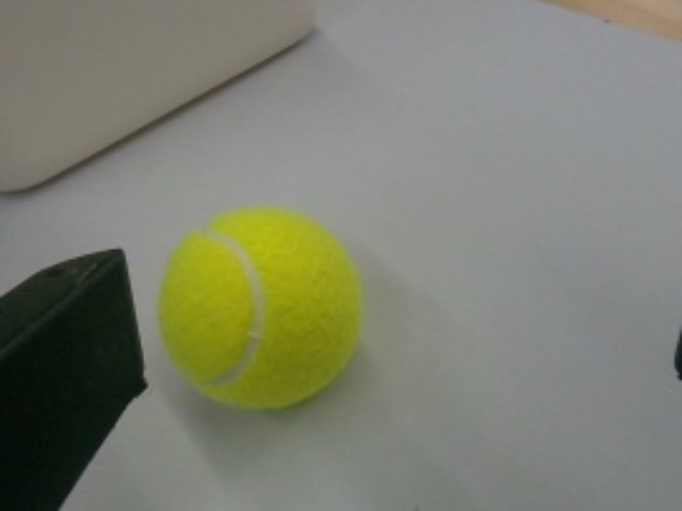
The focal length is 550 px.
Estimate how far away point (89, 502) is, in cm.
17.8
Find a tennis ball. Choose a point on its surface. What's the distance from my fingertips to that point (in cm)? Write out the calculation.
Where the fingertips would meet: pixel (411, 318), depth ~ 11.2 cm
Tennis ball: pixel (260, 295), depth ~ 15.3 cm
Ahead = object depth - fingertip depth = 15.3 - 11.2 = 4.1 cm
Right of the fingertips ~ -3.9 cm
Down from the fingertips ~ -0.3 cm
Total distance = sqrt(ahead**2 + right**2 + down**2) = sqrt(4.1**2 + (-3.9)**2 + (-0.3)**2) = 5.7 cm
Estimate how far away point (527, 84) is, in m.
0.310
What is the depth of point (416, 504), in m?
0.167
